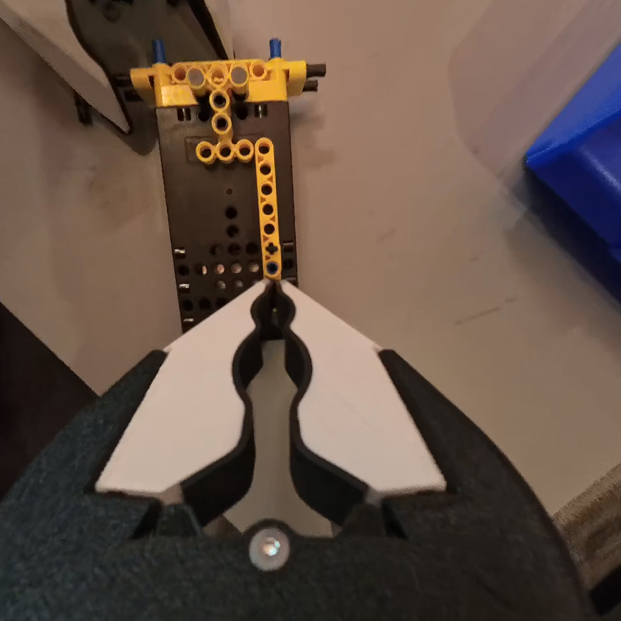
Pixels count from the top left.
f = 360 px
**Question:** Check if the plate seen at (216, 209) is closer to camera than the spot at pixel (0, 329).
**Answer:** Yep.

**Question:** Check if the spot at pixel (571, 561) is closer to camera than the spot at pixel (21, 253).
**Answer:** Yep.

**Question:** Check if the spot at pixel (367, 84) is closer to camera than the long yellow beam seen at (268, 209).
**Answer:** Nope.

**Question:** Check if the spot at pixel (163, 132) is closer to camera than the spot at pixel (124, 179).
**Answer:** Yep.

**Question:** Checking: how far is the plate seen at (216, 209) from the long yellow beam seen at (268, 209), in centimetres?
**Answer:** 2.3cm.

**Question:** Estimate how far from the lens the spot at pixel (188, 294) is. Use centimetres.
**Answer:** 16.5cm.

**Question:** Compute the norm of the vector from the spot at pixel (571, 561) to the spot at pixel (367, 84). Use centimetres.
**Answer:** 20.1cm.

